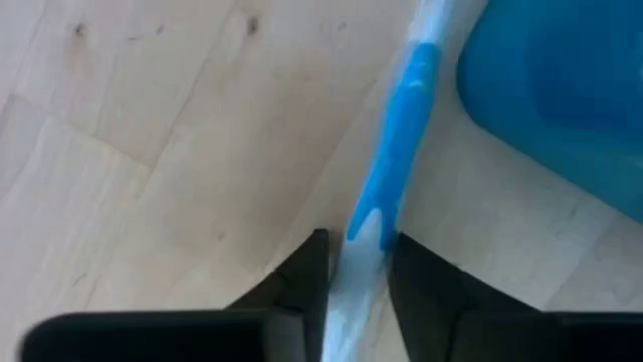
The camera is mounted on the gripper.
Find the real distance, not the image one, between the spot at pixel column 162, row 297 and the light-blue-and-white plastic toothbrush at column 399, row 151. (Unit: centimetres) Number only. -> 8.6
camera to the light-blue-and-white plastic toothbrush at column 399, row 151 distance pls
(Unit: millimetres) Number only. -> 85
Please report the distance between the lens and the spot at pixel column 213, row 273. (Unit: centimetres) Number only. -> 10.2
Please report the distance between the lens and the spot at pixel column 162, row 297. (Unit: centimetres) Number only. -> 10.4
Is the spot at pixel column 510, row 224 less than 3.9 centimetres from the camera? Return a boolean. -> False
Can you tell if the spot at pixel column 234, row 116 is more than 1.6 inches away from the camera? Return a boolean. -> True
